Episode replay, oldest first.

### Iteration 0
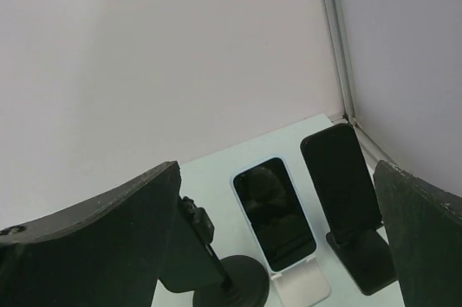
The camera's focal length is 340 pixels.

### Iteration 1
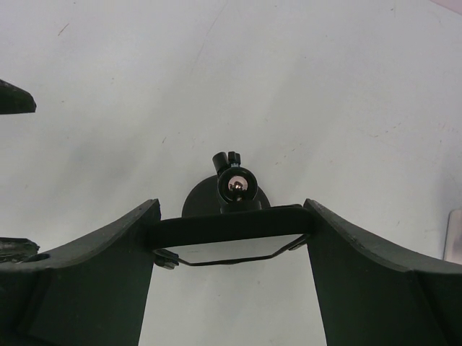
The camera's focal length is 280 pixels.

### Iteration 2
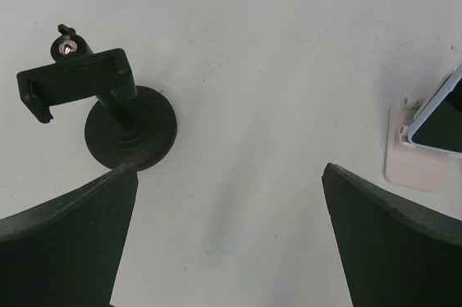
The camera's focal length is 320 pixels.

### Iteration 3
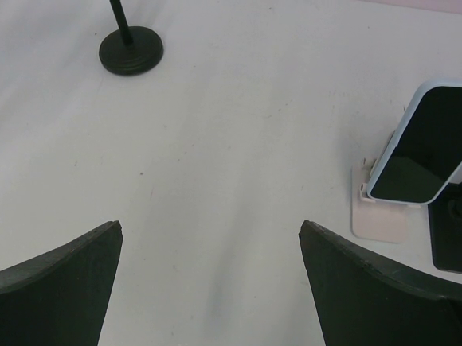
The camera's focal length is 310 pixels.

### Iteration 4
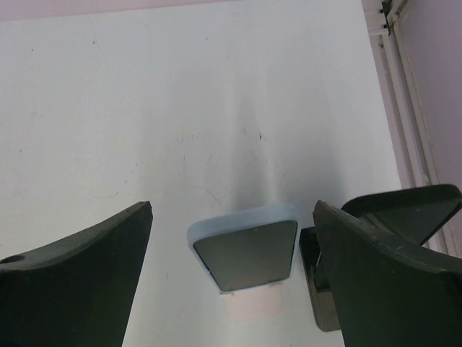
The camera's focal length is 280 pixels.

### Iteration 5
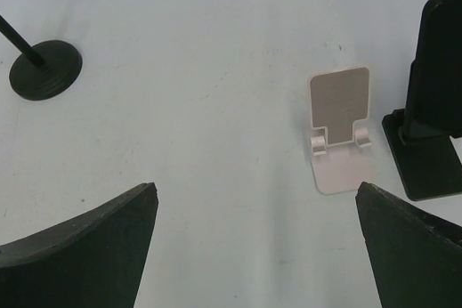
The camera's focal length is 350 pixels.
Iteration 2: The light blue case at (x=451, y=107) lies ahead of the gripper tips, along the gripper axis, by 13.3cm.
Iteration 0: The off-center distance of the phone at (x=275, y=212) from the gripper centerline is 0.3cm to the left.
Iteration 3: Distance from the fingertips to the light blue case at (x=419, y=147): 27.0cm.
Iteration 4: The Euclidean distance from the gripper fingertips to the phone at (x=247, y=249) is 6.3cm.
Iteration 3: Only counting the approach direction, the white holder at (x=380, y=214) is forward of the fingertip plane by 15.0cm.
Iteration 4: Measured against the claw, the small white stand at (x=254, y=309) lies right.
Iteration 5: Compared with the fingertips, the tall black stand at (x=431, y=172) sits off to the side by 20.1cm to the right.
